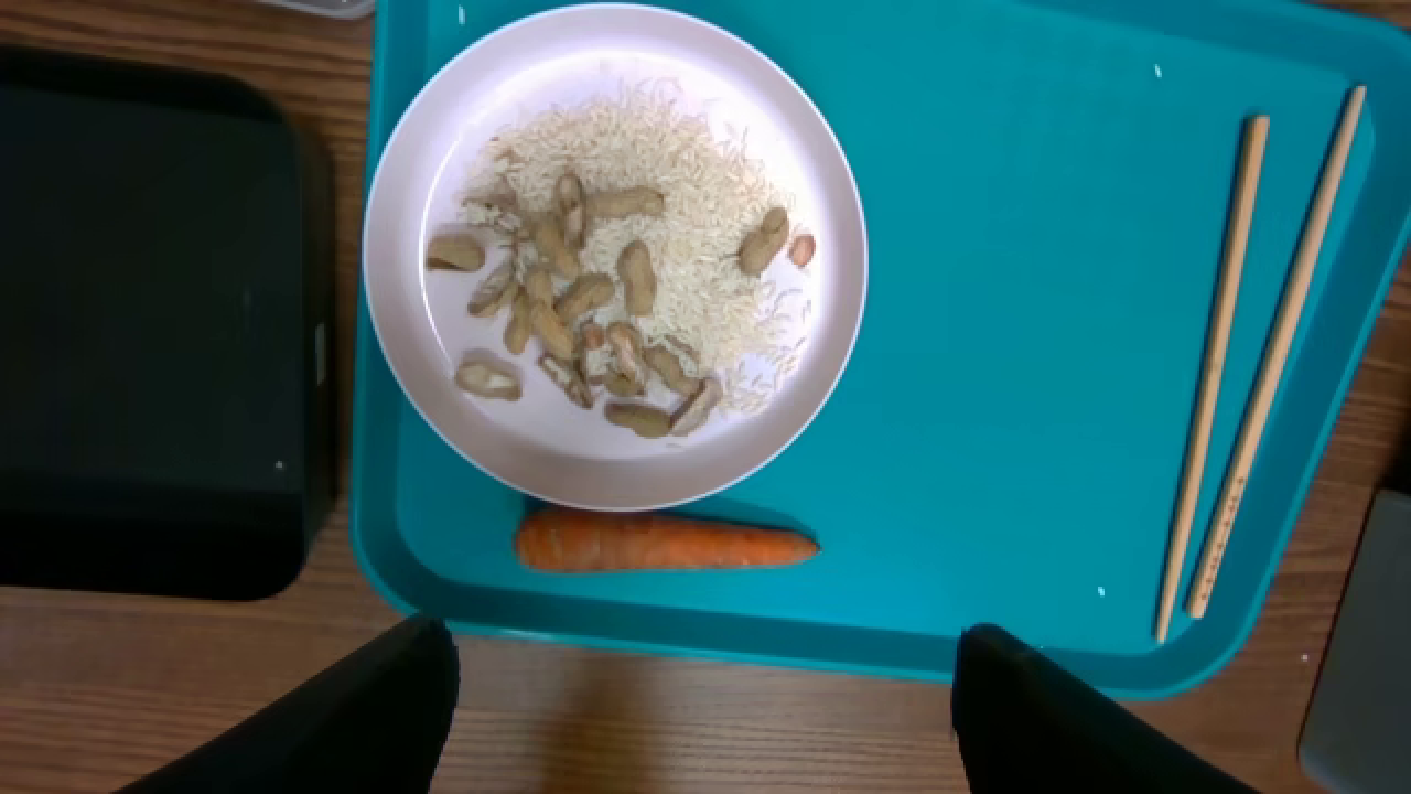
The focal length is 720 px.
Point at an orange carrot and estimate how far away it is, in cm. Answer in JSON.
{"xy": [569, 541], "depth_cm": 28.7}
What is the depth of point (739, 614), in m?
0.333
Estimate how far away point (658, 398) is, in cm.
29.3
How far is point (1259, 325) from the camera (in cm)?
31.5
